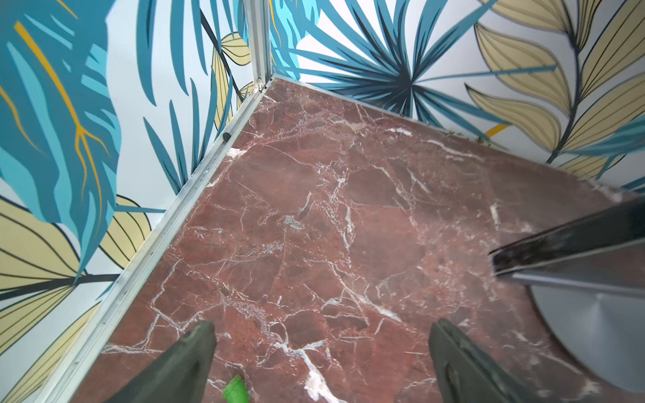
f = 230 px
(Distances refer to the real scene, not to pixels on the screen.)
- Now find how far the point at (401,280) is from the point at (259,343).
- Around 19.7cm.
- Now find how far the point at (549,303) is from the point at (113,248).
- Around 59.1cm.
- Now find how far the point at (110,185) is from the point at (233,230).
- Around 14.3cm.
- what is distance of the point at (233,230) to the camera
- The depth is 31.3cm.
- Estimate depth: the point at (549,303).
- It's 31.6cm away.
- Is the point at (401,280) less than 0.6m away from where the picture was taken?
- Yep
